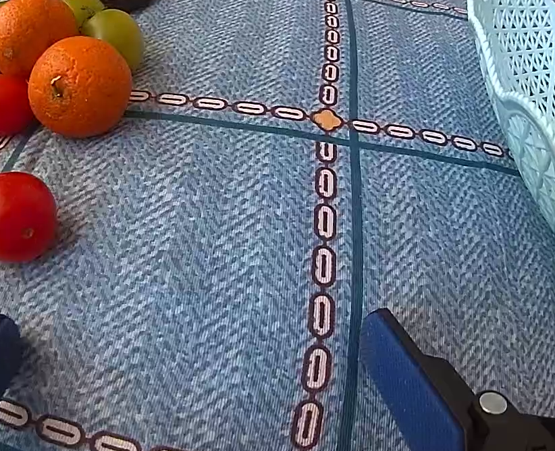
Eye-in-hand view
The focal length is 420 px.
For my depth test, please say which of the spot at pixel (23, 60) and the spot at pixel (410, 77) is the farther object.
spot at pixel (410, 77)
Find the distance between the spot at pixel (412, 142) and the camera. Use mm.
163
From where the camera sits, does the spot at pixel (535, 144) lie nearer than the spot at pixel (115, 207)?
Yes
